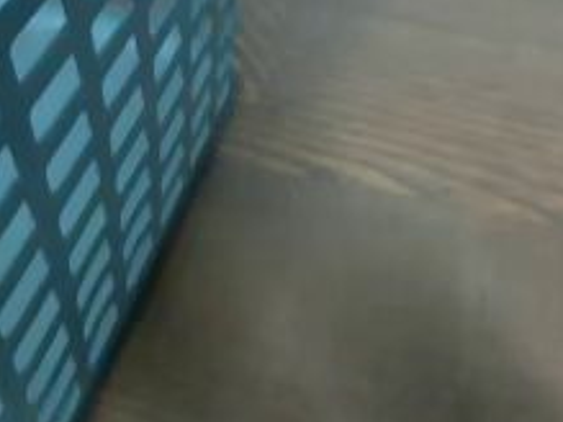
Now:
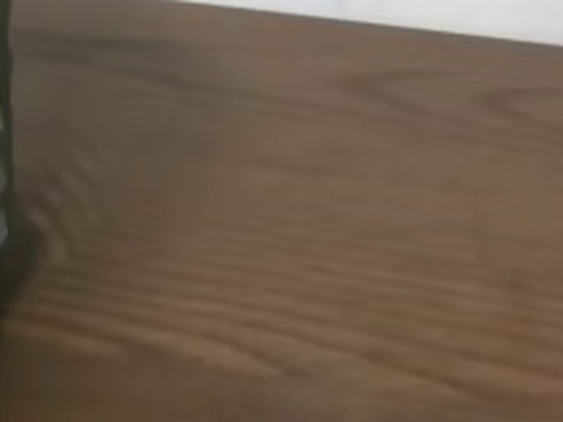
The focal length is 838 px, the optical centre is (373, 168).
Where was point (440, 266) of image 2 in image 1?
[539, 116]
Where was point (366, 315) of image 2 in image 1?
[479, 153]
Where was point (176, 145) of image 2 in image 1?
out of view
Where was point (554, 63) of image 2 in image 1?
out of view
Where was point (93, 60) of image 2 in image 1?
out of view
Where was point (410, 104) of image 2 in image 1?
out of view
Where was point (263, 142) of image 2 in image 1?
out of view
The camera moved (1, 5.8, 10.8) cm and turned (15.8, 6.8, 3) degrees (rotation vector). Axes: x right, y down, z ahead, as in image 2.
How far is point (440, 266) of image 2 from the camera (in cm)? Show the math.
In image 1: (539, 116)
Lens distortion: small
Corrected for the turn = (539, 116) rotated by (-15.8, -6.8, -3) degrees = (442, 343)
Disparity in y = 343 - 266 = 77 px
Pixels from centre = 343 - 168 = 175 px
Depth = (focal length * move down - pixels from centre * move ahead) / disparity = (838 * 5.8 - 175 * 10.8) / 77 = (4860.4 - 1890) / 77 = 2970.4 / 77 = 38.6 cm
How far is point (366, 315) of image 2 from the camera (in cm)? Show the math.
In image 1: (479, 153)
Lens distortion: small
Corrected for the turn = (479, 153) rotated by (-15.8, -6.8, -3) degrees = (385, 385)
Disparity in y = 385 - 315 = 70 px
Pixels from centre = 385 - 168 = 217 px
Depth = (focal length * move down - pixels from centre * move ahead) / disparity = (838 * 5.8 - 217 * 10.8) / 70 = (4860.4 - 2343.6) / 70 = 2516.8 / 70 = 36.0 cm
